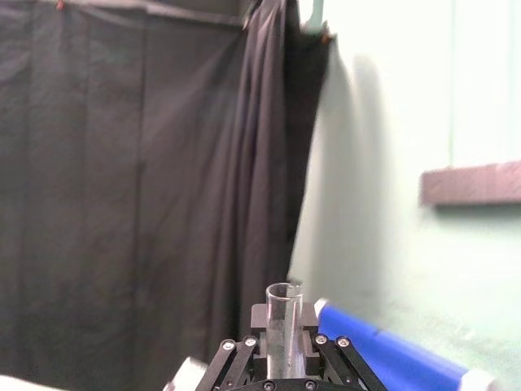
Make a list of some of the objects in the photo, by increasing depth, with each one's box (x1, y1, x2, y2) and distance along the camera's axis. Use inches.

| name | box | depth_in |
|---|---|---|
| blue roll | [319, 305, 468, 391] | 15.6 |
| black curtain | [0, 0, 328, 391] | 46.3 |

